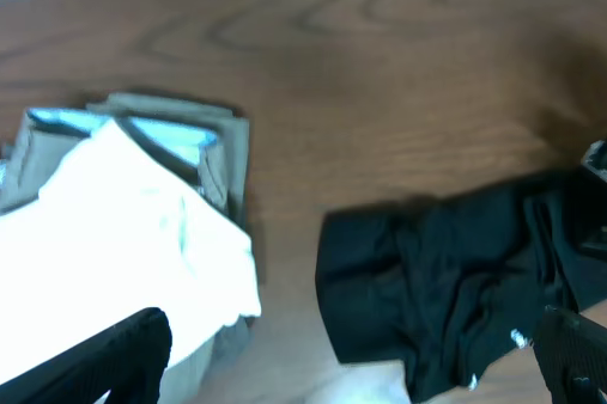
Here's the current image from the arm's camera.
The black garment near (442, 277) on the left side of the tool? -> no
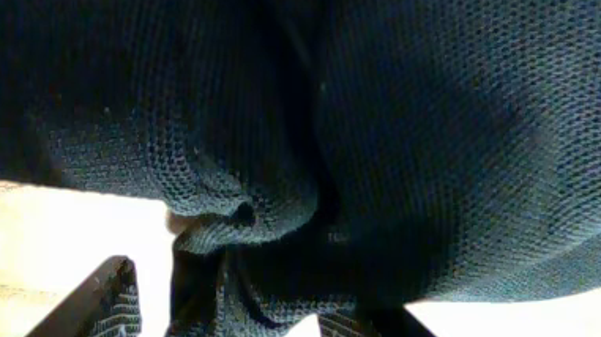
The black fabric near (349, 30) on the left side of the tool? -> no
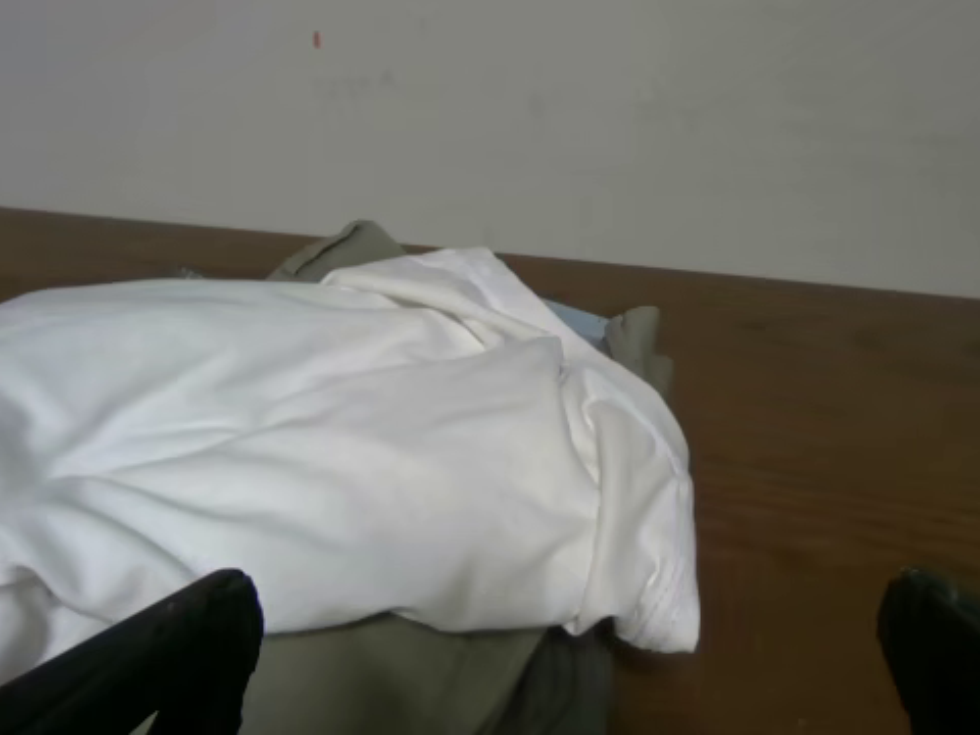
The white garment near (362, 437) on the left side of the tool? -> yes
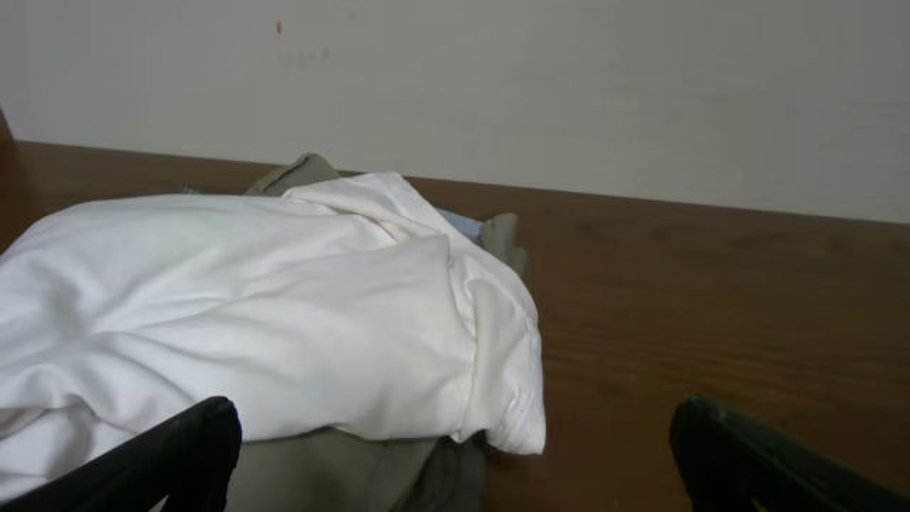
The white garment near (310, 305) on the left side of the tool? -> yes
